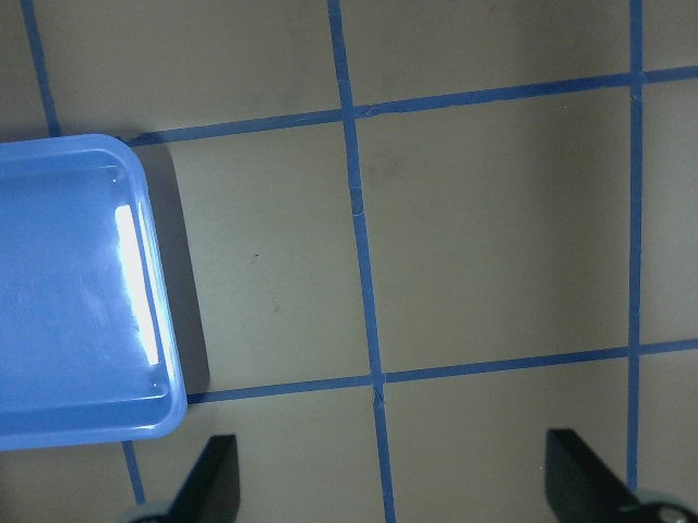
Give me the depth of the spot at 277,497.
~50 cm.
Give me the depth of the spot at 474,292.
~45 cm.
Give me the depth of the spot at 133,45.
~41 cm.
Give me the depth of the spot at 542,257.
~45 cm.
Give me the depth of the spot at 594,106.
~42 cm.
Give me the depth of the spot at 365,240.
~44 cm.
